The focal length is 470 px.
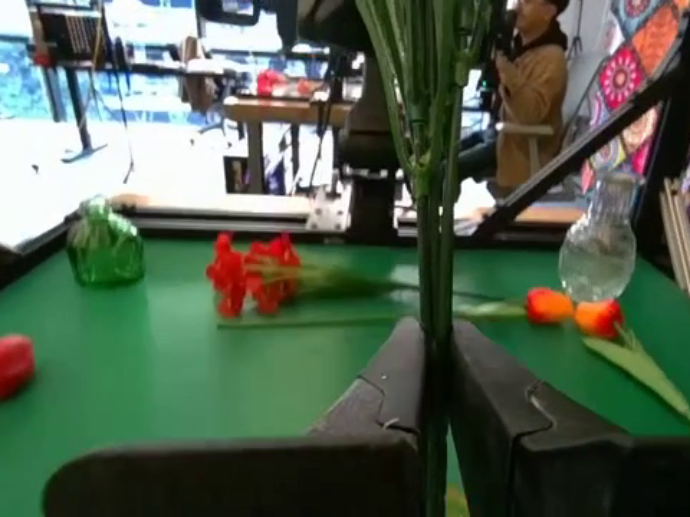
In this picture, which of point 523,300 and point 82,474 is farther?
point 523,300

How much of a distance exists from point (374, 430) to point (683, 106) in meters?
0.63

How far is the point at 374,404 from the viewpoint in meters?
0.07

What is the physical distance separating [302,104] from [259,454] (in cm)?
191.1

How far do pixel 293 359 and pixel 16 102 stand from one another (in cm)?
529.2

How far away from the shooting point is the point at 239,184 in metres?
2.58

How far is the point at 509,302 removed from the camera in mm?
464

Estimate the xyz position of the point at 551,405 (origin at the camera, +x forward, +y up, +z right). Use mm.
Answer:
(63, -21, 29)

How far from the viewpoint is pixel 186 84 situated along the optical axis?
4.16 metres

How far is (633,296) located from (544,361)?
7.30 inches

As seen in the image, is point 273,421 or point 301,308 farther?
point 301,308

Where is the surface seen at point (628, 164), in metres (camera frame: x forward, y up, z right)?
(2.818, 0.608, 1.828)

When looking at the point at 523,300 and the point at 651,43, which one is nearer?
the point at 523,300

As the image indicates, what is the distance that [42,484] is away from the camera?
280 millimetres

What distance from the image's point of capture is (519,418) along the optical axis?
60 millimetres

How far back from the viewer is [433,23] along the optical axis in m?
0.09

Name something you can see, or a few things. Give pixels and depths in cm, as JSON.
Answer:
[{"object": "person", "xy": [534, 72], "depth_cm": 202.9}]

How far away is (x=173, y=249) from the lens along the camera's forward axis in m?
0.58
